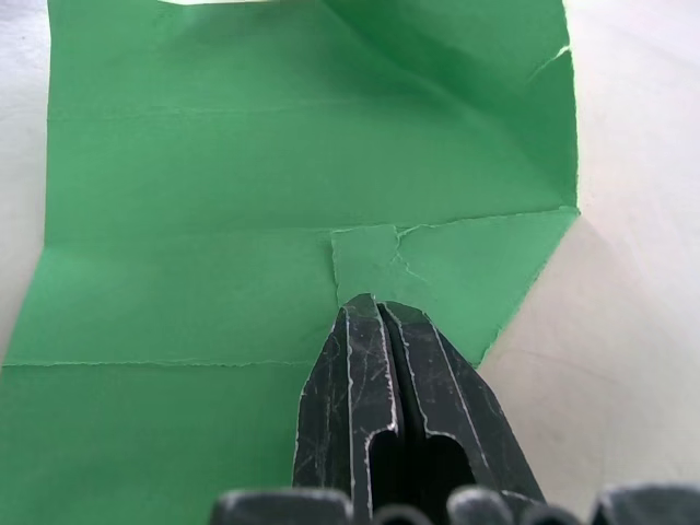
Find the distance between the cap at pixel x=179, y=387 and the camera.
I can't tell, because I don't see any cap.

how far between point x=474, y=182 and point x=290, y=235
It comes to 5.8 cm.

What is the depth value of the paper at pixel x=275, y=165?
13.6 cm, roughly.

